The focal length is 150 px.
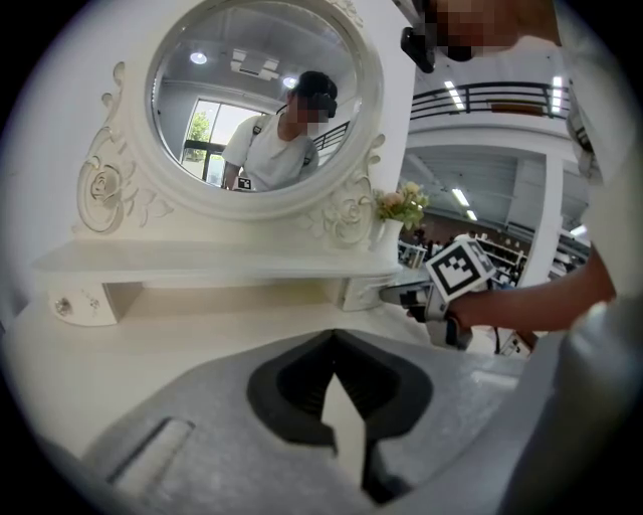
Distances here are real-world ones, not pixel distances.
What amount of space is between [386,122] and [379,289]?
17.90 inches

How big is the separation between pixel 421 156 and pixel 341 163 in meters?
3.144

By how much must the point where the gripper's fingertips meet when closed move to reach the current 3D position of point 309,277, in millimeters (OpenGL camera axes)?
(-34, 20, -116)

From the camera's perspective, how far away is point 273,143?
251 millimetres

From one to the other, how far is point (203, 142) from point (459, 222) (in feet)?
19.951

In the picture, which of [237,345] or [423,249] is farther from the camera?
[423,249]

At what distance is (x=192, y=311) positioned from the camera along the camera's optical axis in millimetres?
183

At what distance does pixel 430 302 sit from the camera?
191 mm

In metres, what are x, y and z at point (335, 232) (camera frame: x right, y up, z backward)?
(0.019, 0.054, -0.360)

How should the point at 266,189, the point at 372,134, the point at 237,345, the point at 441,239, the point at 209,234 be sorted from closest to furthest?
1. the point at 237,345
2. the point at 209,234
3. the point at 266,189
4. the point at 372,134
5. the point at 441,239

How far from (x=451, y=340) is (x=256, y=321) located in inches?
11.82

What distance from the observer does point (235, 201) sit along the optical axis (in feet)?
0.745

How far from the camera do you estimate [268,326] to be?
20.9cm

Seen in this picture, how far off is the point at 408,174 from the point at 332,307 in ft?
13.659

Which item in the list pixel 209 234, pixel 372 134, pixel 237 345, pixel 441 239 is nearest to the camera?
pixel 237 345

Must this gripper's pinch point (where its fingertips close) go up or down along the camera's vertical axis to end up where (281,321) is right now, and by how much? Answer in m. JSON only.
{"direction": "down", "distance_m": 0.053}

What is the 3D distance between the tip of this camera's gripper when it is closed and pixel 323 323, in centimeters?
14.8

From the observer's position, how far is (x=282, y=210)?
271 millimetres

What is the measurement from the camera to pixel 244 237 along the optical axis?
258 millimetres

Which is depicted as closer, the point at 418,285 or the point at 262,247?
the point at 418,285

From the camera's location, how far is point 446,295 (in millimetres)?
169

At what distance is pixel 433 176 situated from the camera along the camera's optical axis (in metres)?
2.926

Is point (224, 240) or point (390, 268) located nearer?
point (224, 240)

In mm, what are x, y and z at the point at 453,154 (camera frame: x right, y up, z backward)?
(1875, 1495, -1604)

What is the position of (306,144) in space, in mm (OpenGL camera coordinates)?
(-42, 235, -279)

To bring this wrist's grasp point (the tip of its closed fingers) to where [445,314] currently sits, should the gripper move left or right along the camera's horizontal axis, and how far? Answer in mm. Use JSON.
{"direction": "right", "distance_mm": 165}

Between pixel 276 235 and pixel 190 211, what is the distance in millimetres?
161
